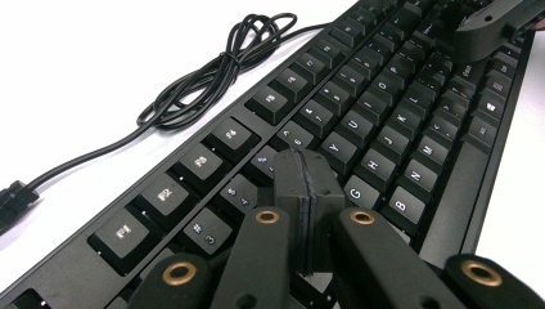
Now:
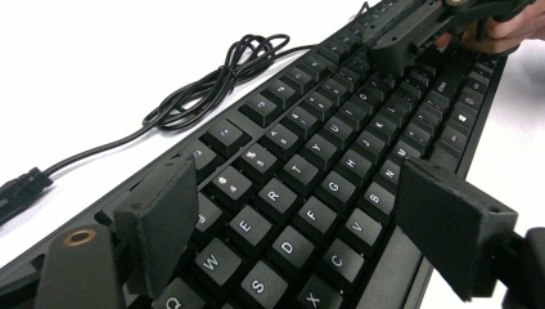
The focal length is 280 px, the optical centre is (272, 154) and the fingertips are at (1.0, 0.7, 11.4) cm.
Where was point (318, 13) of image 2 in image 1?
out of view
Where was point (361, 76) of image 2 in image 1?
[379, 61]
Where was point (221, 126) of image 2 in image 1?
[227, 127]
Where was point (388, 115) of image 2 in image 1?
[410, 106]
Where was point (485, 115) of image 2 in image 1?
[513, 102]
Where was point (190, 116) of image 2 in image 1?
[191, 112]
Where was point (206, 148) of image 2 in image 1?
[210, 153]
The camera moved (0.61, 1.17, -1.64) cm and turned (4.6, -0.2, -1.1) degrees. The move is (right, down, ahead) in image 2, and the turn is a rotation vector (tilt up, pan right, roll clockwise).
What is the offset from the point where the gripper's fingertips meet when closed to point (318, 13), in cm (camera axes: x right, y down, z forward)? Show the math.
Same point in image 1: out of view, so can't triangulate
Estimated depth ≈ 27.4 cm
Right of the camera = (x − centre x) × depth ÷ focal length = (318 − 272) × 27.4 ÷ 280 = 4.5 cm
Down from the camera = (y − centre y) × depth ÷ focal length = (13 − 154) × 27.4 ÷ 280 = -13.8 cm
Offset = (right, down, depth) − fingertips = (4.5, -13.8, 27.4) − (1.0, 0.7, 11.4) = (3.5, -14.5, 16.0) cm
Between the fingers? no
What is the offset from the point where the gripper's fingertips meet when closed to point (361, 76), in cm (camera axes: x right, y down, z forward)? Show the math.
Same point in image 1: (379, 61)
Lens distortion: small
Without the rotation = (379, 61) rotated by (-4.6, 0.2, 1.1) degrees = (379, 87)
Disparity in x = 379 − 361 = 18 px
Pixels from centre = 379 − 272 = 107 px
Depth = (focal length × move right − pixels from centre × move ahead) ÷ disparity = (280 × 0.61 − 107 × (-1.64)) ÷ 18 = (170.8 − (-175.48)) ÷ 18 = 346.28 ÷ 18 = 19.2 cm
Right of the camera = (x − centre x) × depth ÷ focal length = (361 − 272) × 19.2 ÷ 280 = 6.1 cm
Down from the camera = (y − centre y) × depth ÷ focal length = (76 − 154) × 19.2 ÷ 280 = -5.3 cm
Offset = (right, down, depth) − fingertips = (6.1, -5.3, 19.2) − (1.0, 0.7, 11.4) = (5.1, -6.0, 7.8) cm
Between the fingers? no
